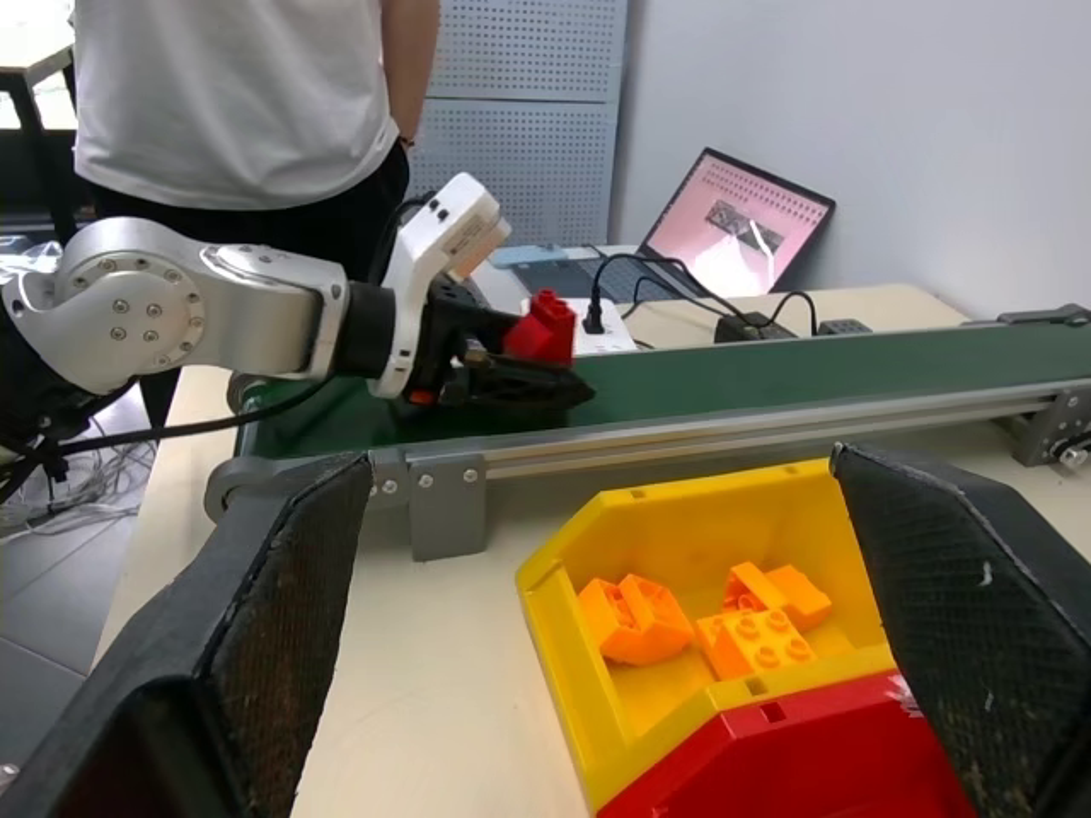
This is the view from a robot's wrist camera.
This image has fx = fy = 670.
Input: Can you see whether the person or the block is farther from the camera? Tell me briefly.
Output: Of the two, the person and the block, the farther is the person.
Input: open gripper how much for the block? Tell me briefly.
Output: The span of the block from edge to edge is 3.2 cm.
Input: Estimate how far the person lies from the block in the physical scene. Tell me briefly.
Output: The actual distance between the block and the person is close to 64.3 cm.
